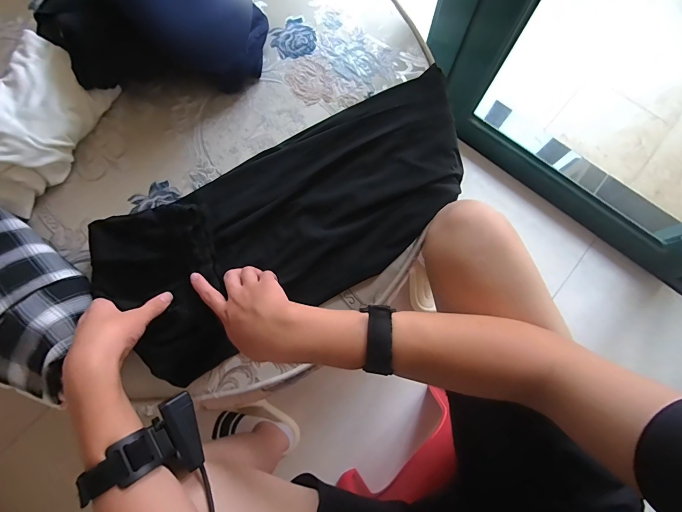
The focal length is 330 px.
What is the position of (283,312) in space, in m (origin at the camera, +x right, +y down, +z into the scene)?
(-0.054, 0.053, 0.307)

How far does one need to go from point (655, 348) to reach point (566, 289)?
26.0 centimetres

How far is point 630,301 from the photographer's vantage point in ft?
2.939

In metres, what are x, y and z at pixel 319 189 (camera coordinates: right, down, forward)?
(-0.030, -0.094, 0.469)

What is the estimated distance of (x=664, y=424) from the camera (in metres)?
0.201

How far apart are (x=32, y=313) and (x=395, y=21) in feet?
2.231

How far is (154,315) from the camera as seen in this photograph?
0.377 metres

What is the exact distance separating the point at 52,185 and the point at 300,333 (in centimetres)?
45.8

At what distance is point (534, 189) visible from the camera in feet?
3.073

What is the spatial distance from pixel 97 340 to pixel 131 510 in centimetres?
14.2

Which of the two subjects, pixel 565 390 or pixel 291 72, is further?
pixel 291 72

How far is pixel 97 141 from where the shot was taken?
51.2 cm

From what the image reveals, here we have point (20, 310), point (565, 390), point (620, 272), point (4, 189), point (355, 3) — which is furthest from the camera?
point (620, 272)

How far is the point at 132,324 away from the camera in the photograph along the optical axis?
336mm

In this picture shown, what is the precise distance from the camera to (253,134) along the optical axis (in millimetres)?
503

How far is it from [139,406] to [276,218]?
321mm

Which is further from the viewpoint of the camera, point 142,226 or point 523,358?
point 142,226

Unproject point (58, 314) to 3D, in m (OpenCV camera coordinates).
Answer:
(-0.323, 0.066, 0.376)

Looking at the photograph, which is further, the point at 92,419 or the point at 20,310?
the point at 20,310

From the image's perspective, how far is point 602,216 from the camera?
0.877m

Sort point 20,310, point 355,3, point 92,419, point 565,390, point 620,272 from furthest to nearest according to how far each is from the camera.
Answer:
1. point 620,272
2. point 355,3
3. point 20,310
4. point 92,419
5. point 565,390

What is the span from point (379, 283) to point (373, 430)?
1.628 feet

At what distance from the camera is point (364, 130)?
0.496 m
